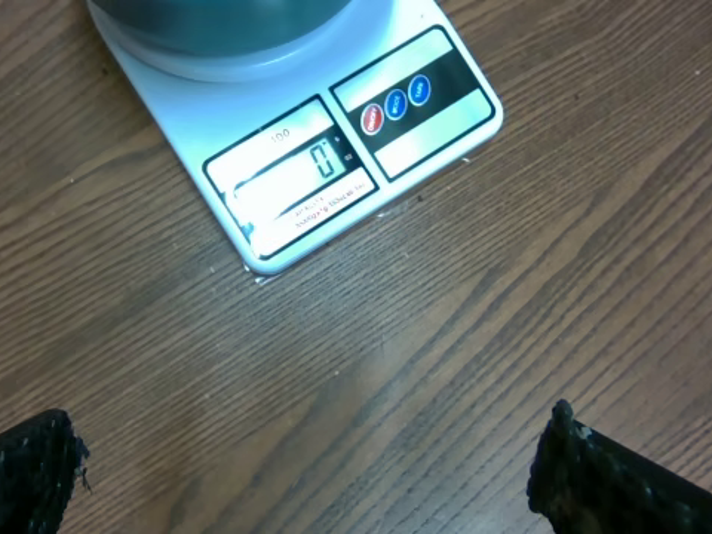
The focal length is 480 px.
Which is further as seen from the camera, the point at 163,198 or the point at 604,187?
the point at 604,187

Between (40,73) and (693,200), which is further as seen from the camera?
(693,200)

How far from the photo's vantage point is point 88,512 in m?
0.211

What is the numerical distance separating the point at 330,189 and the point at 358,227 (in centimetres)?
2.7

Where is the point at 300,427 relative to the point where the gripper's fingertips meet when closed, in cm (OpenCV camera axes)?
(-1.8, 4.3, 13.3)

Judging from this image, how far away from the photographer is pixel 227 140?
0.737 feet

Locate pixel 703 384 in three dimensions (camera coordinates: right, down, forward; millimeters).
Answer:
(172, 59, 253)

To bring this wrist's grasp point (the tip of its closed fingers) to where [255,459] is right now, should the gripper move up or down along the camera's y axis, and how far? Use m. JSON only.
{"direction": "down", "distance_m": 0.057}

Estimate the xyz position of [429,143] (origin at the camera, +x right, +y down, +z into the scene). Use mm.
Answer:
(36, -61, 242)

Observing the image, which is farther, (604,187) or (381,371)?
(604,187)

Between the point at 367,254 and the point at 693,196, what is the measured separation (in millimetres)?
177

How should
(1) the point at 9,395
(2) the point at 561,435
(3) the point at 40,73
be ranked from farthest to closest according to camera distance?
(3) the point at 40,73, (1) the point at 9,395, (2) the point at 561,435

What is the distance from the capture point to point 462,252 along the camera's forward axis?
0.250 metres

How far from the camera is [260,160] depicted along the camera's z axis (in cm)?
22.6

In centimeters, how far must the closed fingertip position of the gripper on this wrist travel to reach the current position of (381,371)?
14.4

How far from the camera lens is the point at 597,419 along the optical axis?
0.802 feet

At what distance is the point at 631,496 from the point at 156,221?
0.222 meters

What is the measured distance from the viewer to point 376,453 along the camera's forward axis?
230 millimetres

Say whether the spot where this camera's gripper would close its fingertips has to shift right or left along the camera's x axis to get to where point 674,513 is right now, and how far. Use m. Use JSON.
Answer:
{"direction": "right", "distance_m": 0.051}

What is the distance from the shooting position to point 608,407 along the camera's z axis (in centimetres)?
24.6

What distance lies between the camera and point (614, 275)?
257 mm

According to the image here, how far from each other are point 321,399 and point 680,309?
0.188 meters

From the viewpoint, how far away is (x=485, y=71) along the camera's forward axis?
268 millimetres

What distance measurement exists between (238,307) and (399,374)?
85 millimetres

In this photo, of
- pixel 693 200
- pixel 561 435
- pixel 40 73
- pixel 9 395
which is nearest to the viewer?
pixel 561 435

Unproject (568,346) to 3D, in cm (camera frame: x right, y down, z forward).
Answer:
(10.5, 4.0, 24.9)

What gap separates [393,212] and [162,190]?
0.390ft
